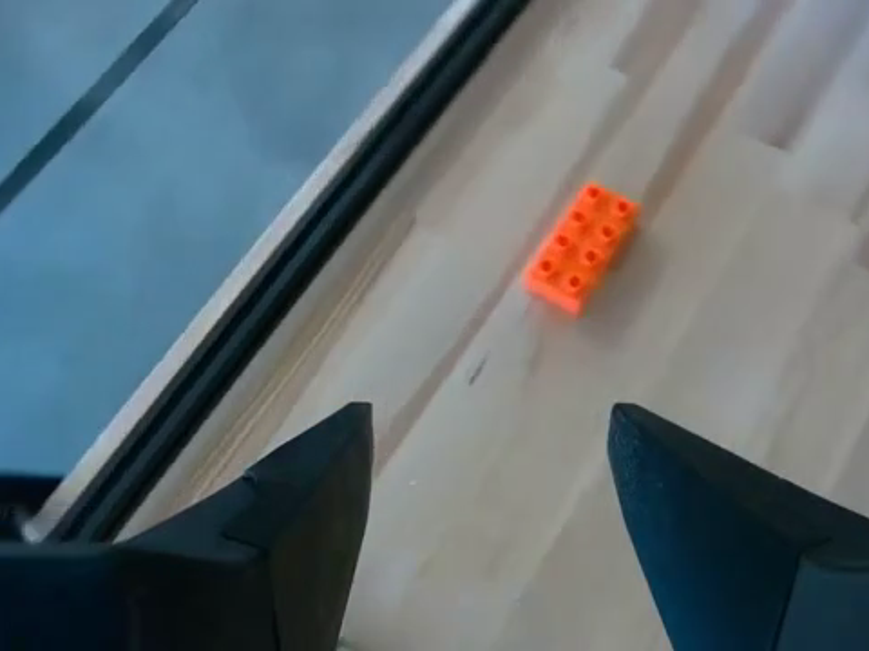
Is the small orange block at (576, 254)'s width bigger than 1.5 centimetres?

Yes.

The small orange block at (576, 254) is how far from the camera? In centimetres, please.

Somewhere near 29.7 centimetres.

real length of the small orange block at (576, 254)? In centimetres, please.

I'd guess 6.6 centimetres.

